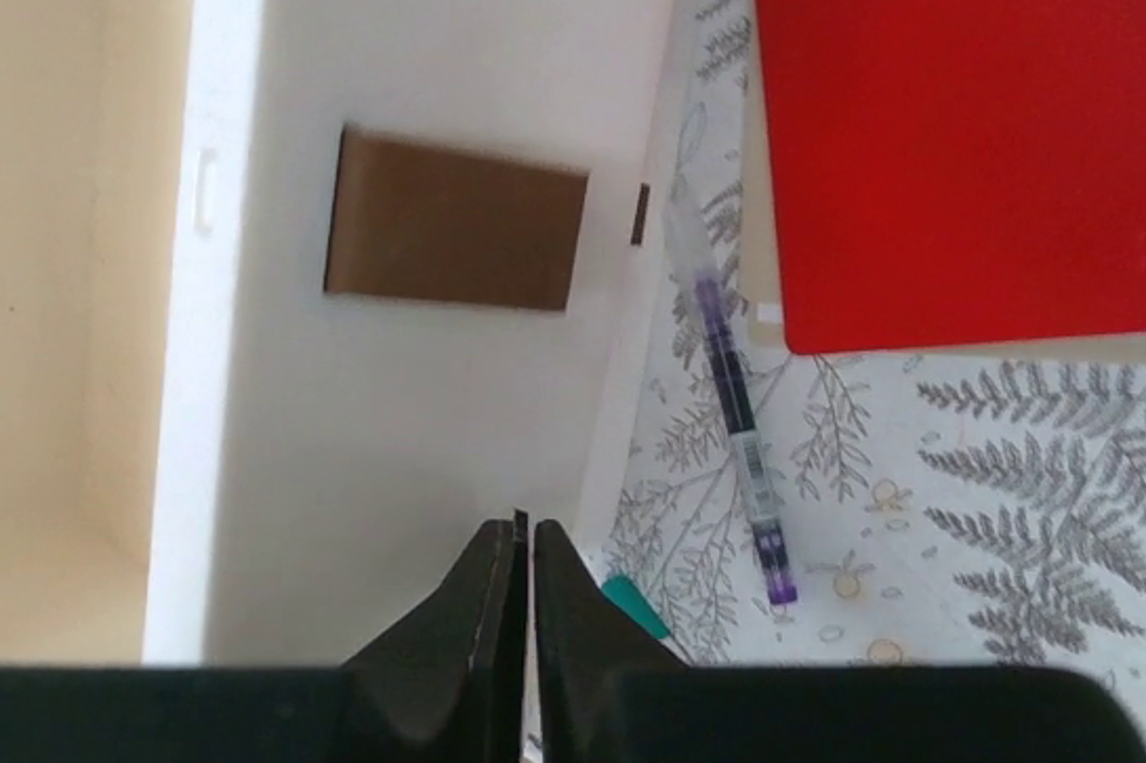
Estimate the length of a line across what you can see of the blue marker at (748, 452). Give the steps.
True span ≈ 14.7 cm
Edges: (673, 190), (792, 602)
Apparent span = √((792 - 673)² + (602 - 190)²) = 429 px
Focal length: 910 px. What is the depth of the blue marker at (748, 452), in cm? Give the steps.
Depth = focal length · true span / apparent span = 910 · 14.7 / 429 = 31.2 cm
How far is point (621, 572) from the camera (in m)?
0.35
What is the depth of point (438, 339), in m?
0.12
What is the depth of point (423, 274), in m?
0.12
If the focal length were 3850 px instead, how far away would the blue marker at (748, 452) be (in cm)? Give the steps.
Depth = focal length · true span / apparent span = 3850 · 14.7 / 429 = 131.9 cm
